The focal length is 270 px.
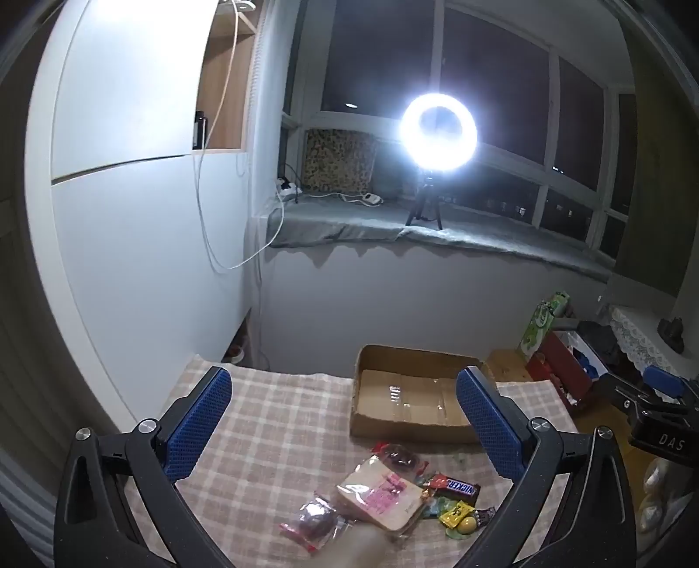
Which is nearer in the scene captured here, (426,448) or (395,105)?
(426,448)

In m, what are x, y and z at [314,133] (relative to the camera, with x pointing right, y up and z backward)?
(-0.153, 0.815, -1.227)

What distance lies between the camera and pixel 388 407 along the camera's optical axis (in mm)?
431

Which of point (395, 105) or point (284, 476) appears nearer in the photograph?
point (284, 476)

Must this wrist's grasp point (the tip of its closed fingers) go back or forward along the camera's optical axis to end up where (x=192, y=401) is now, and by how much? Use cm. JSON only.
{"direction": "back", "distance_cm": 5.2}

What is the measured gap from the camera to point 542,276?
2.698 ft

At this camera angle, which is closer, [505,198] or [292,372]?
[292,372]

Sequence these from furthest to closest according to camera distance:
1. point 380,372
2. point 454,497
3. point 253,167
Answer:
point 253,167 → point 380,372 → point 454,497

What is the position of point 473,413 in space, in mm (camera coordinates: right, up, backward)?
(50, -48, -89)

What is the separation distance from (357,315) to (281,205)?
0.45 m

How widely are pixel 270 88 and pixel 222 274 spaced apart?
1.988 feet

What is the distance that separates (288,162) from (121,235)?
1.23 meters

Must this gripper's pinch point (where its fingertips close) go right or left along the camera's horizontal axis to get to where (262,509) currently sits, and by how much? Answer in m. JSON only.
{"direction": "left", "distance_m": 0.105}

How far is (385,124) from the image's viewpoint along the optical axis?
48.33 inches

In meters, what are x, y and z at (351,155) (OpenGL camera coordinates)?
(0.040, 0.701, -1.272)

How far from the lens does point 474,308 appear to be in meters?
0.89

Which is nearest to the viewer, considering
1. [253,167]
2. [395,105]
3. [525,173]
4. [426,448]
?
[426,448]

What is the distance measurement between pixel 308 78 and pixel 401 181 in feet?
2.57

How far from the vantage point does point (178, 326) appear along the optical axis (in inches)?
16.80

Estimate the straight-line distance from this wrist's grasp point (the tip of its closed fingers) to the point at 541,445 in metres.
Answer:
0.10

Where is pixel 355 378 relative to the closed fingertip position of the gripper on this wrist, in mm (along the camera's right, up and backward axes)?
(18, -105, -286)

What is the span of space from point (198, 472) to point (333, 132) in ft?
4.74

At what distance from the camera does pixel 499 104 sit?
1140mm

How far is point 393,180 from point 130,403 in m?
1.41

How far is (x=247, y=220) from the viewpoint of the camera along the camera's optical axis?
0.76m

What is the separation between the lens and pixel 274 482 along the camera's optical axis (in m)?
0.29

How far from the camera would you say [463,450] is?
14.01 inches
